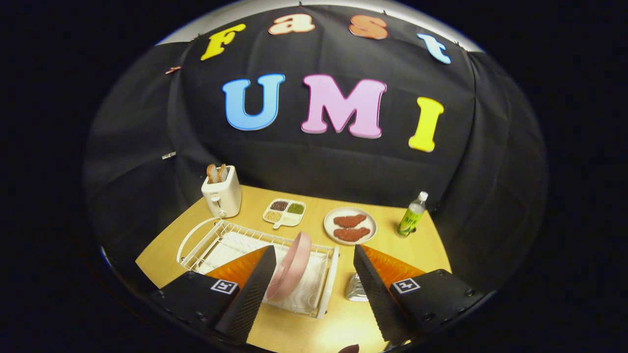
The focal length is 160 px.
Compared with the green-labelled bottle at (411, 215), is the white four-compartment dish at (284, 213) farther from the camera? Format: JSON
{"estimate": true}
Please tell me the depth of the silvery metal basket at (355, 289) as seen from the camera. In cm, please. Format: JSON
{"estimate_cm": 28.1}
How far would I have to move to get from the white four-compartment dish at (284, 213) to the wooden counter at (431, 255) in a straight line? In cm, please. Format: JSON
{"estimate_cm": 59.4}
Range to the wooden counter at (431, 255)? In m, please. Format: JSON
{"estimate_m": 0.410}
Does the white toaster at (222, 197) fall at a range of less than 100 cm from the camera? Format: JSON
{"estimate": true}
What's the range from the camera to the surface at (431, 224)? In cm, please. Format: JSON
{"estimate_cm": 55.6}
